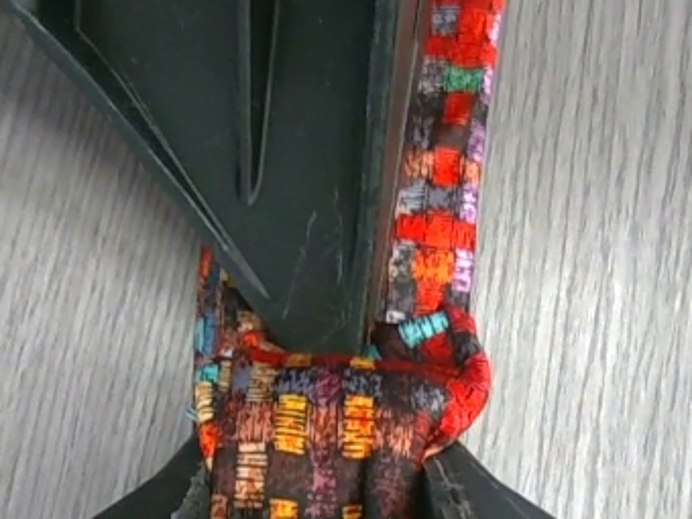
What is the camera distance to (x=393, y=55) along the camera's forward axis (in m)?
0.119

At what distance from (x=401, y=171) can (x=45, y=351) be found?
0.259 feet

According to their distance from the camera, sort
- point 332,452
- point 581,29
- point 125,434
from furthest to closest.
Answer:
point 581,29, point 125,434, point 332,452

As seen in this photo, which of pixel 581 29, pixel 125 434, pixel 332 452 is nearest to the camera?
pixel 332 452

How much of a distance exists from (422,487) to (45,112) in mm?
117

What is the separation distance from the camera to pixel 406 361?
132 millimetres

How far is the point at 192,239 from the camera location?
0.167 m

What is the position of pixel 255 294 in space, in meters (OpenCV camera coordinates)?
(-0.015, 0.006, 0.133)

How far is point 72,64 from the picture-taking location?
130 millimetres

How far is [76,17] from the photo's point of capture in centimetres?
13.5

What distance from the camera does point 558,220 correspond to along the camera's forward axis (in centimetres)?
16.9

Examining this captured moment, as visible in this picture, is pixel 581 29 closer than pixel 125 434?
No

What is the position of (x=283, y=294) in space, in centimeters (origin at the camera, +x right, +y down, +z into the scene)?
(-1.0, 0.6, 13.2)

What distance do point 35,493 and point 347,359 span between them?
69 millimetres

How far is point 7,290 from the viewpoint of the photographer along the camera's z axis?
163mm

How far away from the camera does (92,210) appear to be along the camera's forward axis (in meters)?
0.169

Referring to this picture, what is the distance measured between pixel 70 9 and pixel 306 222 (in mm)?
52

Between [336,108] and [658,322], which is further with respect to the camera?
[658,322]

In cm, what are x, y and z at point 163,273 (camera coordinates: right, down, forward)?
(-3.7, 0.3, 16.4)

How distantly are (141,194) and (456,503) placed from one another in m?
0.101

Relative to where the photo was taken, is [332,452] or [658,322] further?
[658,322]

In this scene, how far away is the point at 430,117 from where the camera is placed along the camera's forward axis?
15.8 centimetres

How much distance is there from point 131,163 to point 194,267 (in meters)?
0.027
